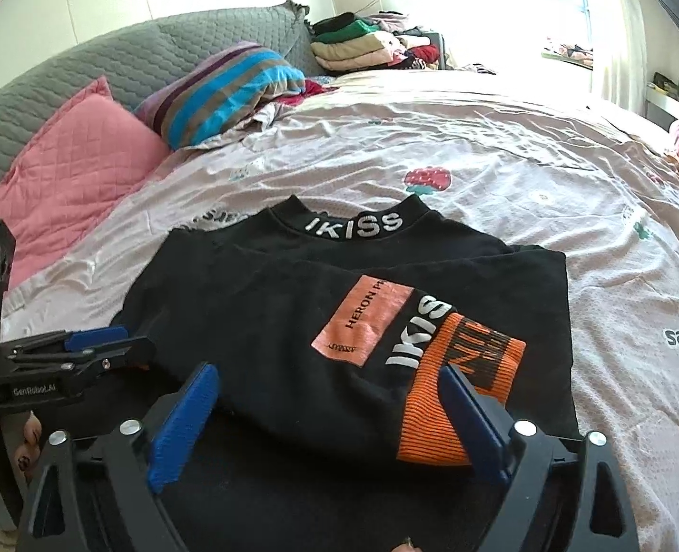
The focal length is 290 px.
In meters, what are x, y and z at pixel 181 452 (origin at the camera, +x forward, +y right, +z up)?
(0.067, -0.047, -0.053)

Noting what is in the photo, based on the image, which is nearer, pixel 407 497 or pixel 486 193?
pixel 407 497

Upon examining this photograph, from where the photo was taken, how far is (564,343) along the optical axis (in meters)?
0.141

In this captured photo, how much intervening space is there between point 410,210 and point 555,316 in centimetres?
16.0

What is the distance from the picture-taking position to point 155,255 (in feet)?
0.908

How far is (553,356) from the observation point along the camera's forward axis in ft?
0.451

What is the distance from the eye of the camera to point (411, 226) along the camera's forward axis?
0.253 meters

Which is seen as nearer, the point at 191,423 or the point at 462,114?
the point at 191,423

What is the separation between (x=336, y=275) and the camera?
0.716 feet

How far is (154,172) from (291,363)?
65.4 cm

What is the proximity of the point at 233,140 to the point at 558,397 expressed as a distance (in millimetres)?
730

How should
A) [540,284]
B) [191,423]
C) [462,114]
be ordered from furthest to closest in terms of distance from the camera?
[462,114] → [540,284] → [191,423]

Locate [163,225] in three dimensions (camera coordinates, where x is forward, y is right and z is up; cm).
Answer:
(38.2, -26.5, 8.0)

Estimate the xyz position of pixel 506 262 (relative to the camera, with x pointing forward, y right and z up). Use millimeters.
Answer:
(196, 127, 11)

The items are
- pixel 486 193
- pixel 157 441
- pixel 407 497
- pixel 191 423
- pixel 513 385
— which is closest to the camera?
pixel 157 441

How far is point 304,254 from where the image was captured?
25.5cm

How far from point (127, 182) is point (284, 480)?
2.523 feet

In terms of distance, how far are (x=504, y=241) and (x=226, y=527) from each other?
293 millimetres

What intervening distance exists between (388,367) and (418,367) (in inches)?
0.65

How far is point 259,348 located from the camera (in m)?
0.174

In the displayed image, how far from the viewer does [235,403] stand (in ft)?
0.467

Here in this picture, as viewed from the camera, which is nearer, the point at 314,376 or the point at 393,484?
the point at 393,484

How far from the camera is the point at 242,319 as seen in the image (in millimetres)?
195
